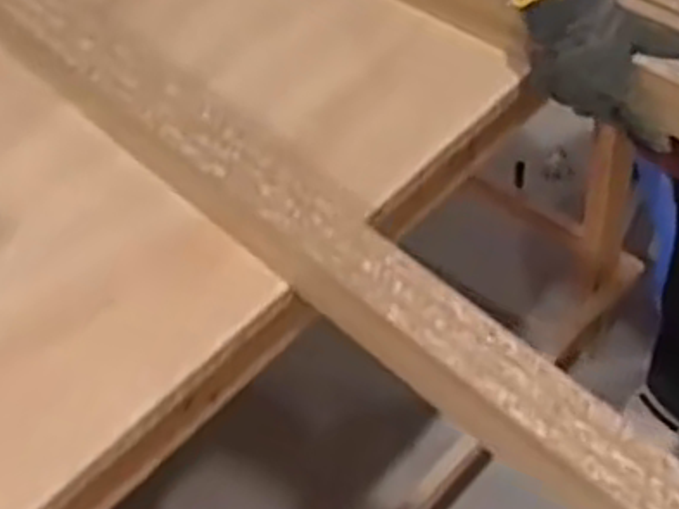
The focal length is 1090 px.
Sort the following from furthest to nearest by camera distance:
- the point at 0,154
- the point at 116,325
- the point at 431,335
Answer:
the point at 0,154, the point at 116,325, the point at 431,335

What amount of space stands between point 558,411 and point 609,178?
0.703m

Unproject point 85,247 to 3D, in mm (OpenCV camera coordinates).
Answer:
(-182, -7, 843)

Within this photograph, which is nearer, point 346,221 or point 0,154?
point 346,221

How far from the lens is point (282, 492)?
4.842 feet

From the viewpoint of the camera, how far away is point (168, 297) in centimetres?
82.8

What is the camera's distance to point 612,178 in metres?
1.310

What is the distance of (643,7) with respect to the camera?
35.26 inches

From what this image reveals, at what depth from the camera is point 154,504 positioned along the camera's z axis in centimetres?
148.6

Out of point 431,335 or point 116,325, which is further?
point 116,325

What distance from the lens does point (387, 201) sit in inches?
33.37

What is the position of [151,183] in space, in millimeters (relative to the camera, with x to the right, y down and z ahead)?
(-142, -56, 875)

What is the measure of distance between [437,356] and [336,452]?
2.747 feet

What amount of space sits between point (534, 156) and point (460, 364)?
4.050ft

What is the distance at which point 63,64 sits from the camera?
2.985ft

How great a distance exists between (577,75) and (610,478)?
35.1 cm

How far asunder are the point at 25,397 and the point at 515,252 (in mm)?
1187

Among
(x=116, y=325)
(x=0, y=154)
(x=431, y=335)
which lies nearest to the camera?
(x=431, y=335)

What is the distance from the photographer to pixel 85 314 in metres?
0.818

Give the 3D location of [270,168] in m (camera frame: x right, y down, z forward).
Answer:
(-0.049, -0.063, 0.803)

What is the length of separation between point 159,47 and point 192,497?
0.707 meters

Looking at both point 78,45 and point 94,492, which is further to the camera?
point 78,45

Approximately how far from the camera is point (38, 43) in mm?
924
